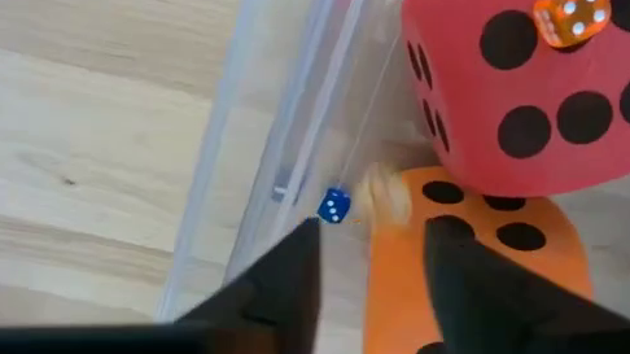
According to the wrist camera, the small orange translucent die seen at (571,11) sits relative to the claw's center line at 5 centimetres up.
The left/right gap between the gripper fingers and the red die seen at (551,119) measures 5 centimetres right.
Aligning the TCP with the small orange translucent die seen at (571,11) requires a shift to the right.
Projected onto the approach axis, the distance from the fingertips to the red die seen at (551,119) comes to 3 centimetres.
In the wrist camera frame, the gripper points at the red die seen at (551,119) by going up.
